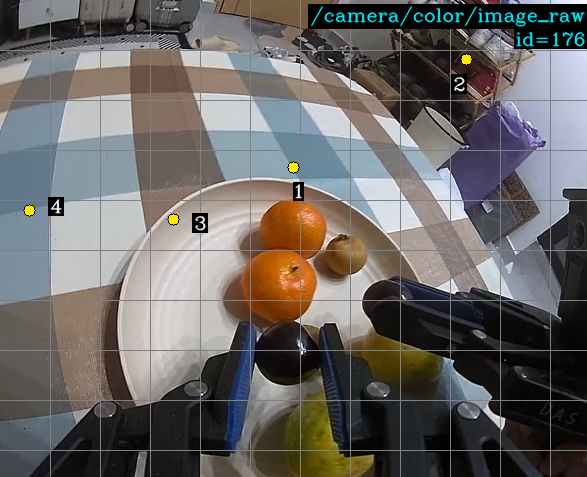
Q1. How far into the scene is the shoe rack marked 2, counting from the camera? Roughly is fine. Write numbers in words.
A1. One thousand sixty-two millimetres.

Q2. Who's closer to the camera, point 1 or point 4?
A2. Point 4.

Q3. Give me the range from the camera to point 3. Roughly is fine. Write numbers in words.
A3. One hundred fifty-four millimetres.

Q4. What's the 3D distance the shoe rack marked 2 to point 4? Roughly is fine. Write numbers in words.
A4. One thousand five hundred eighty-six millimetres.

